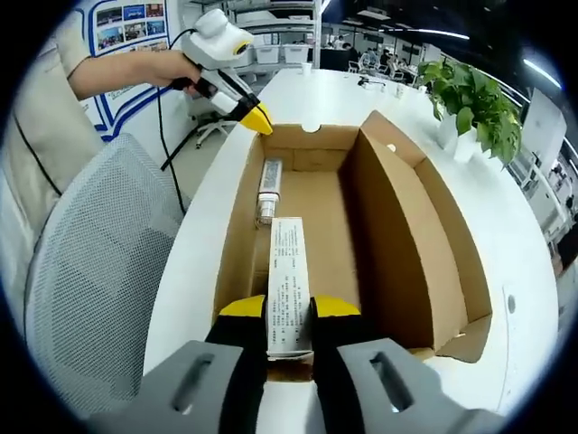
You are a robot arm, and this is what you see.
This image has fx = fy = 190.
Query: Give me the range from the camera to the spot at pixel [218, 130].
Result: 1999mm
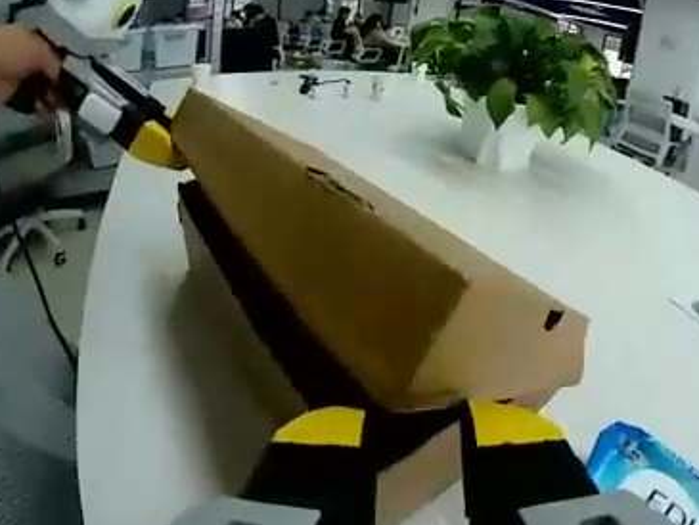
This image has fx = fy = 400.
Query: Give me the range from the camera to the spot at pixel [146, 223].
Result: 438mm
